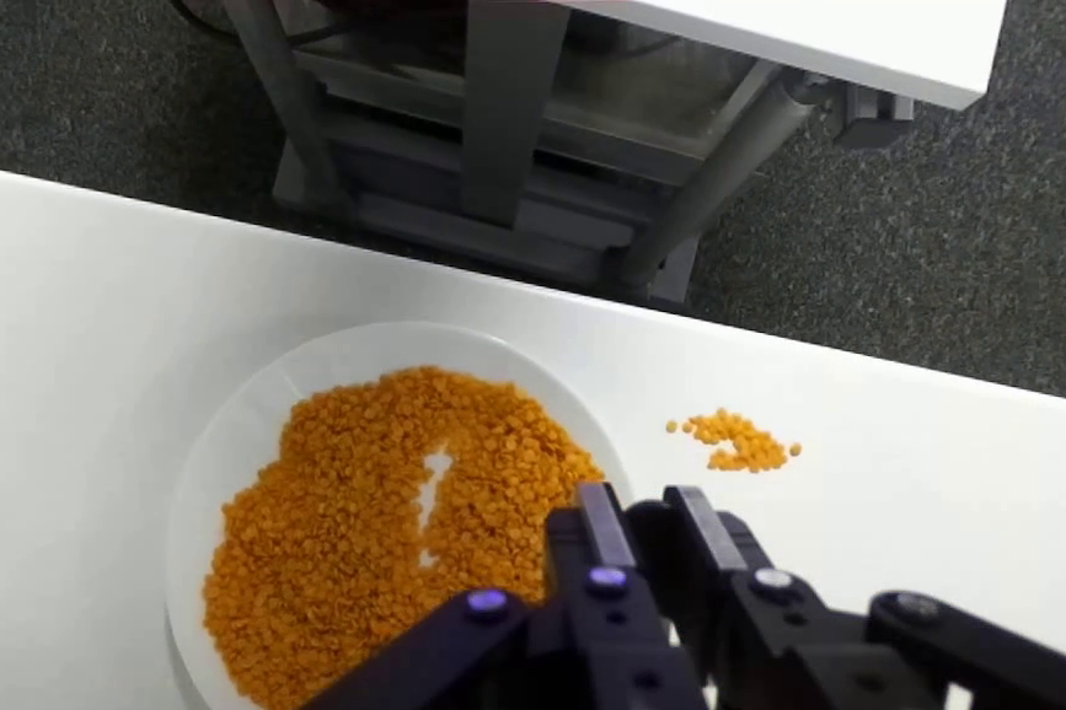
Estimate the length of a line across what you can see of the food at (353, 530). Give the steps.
Actual size ≈ 15.2 cm
Edge pixels: (206, 597), (567, 435)
Size in pixels = √((567 - 206)² + (597 - 435)²) = 396 px
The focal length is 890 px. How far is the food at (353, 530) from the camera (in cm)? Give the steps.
Distance = focal length · actual size / size in pixels = 890 · 15.2 / 396 = 34.2 cm
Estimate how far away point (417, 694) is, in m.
0.100
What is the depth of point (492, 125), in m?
0.899
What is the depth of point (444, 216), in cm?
118.9
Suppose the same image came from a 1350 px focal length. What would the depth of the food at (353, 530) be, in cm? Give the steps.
Distance = focal length · actual size / size in pixels = 1350 · 15.2 / 396 = 51.8 cm
